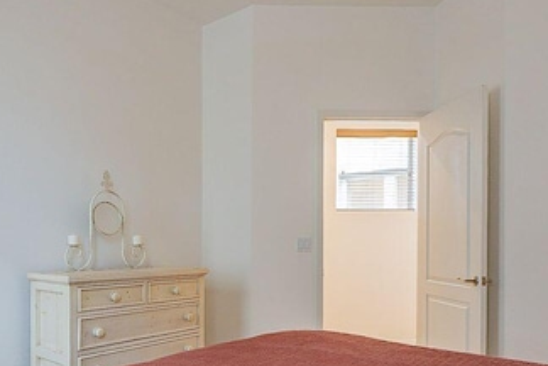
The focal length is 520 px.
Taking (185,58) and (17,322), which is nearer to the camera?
(17,322)

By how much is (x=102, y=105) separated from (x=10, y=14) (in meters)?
0.75

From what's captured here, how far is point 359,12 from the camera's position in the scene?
405cm

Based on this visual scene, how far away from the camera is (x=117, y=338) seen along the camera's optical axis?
270 cm

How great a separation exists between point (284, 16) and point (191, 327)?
2.32 m

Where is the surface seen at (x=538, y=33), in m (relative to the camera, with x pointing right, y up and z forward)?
(1.43, 0.80, 3.30)

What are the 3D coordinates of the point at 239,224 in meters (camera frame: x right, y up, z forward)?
(-0.27, -0.31, 3.85)

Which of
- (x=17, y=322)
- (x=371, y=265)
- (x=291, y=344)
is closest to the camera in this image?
(x=291, y=344)

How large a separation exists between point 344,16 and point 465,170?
144 cm

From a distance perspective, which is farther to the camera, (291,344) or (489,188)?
(489,188)

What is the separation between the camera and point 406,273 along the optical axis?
524 cm

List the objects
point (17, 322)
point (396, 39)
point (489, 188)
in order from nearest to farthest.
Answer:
point (17, 322) → point (489, 188) → point (396, 39)

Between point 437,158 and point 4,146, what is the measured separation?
2749 millimetres

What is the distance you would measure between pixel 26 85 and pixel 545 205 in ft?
9.84

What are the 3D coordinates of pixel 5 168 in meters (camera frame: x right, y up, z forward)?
(-1.50, 0.09, 2.74)

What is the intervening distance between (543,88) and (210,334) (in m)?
2.64

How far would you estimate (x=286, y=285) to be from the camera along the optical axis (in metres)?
3.79

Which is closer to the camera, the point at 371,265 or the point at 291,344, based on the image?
the point at 291,344

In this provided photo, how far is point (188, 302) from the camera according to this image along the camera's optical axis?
3.18 metres

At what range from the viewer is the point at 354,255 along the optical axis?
525 cm

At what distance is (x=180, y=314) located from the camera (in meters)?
3.12

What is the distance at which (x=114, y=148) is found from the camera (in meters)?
3.40

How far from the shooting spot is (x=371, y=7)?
407 centimetres
